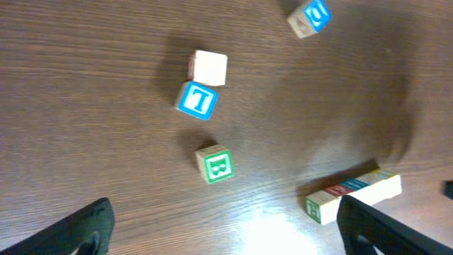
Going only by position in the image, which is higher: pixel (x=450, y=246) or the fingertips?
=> The fingertips.
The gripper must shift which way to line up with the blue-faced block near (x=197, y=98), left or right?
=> Left.
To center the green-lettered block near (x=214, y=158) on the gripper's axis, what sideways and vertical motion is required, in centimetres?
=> Left 1.3 cm, then down 6.1 cm.
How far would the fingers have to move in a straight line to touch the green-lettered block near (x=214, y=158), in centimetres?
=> Approximately 14.3 cm.
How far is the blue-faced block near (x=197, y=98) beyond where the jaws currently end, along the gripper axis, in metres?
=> Approximately 0.142 m.
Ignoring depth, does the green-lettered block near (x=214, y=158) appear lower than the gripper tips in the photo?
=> No.
